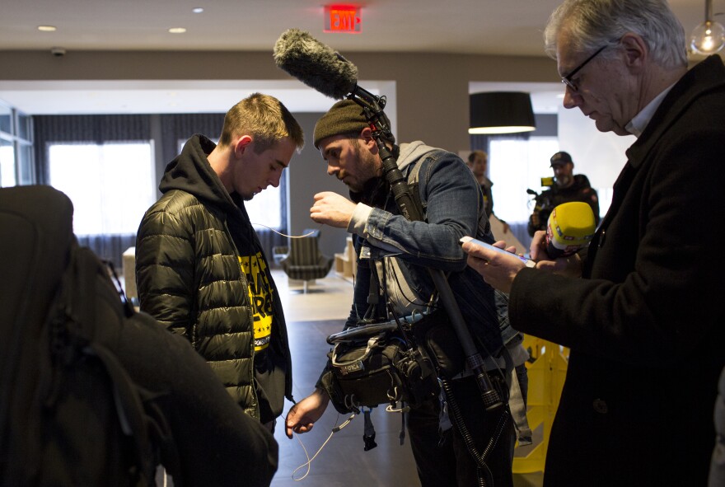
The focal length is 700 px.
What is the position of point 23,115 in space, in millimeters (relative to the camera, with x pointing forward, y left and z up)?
(14578, 7014, 2642)

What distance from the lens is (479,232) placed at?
190 cm

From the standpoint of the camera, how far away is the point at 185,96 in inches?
505

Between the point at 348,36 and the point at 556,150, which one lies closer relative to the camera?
the point at 348,36

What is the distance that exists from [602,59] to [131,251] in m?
7.02

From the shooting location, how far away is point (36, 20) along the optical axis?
21.5 feet

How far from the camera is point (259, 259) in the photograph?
1865 millimetres

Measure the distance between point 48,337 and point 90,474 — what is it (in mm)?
140

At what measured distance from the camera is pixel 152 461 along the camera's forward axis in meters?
0.75

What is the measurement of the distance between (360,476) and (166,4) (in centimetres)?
454

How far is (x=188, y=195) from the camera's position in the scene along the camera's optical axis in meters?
1.68

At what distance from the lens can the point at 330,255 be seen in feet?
52.6

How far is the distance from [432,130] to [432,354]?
23.2ft

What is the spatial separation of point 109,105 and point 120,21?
791 centimetres

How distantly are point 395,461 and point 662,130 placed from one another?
287 centimetres

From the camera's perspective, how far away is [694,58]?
9.50 meters

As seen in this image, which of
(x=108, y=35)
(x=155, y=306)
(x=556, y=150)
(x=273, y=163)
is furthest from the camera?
(x=556, y=150)

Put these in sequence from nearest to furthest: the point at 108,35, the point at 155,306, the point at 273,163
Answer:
1. the point at 155,306
2. the point at 273,163
3. the point at 108,35

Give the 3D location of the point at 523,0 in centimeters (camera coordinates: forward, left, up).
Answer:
(641, -147, 221)

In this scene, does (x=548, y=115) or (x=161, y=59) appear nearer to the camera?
(x=161, y=59)

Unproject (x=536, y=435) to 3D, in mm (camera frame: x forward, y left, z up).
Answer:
(3922, -970, -1068)

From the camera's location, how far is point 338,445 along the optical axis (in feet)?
12.8

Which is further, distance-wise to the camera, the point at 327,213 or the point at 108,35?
the point at 108,35
